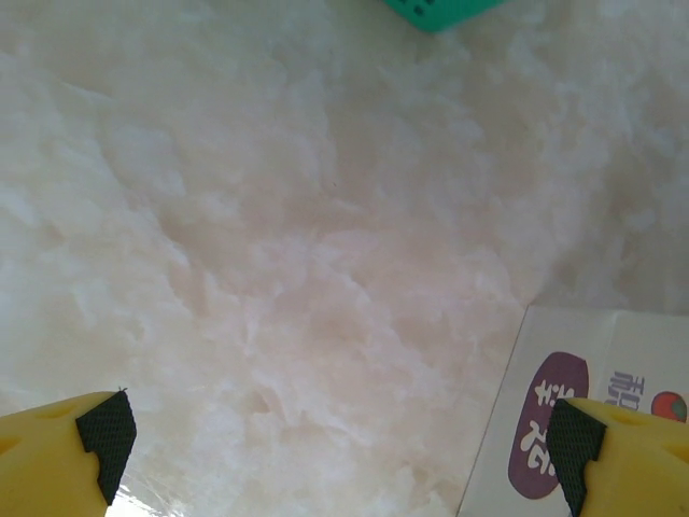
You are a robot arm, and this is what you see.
> Let me know the depth of the printed box near x=620, y=358. A rough figure will do. Use a full sentence.
The scene depth at the printed box near x=620, y=358 is 167 mm.
> Does the printed box near x=620, y=358 appear on the left or right relative to the tool tip? Use a full sentence.
Horizontally, the printed box near x=620, y=358 is offset from the gripper to the right.
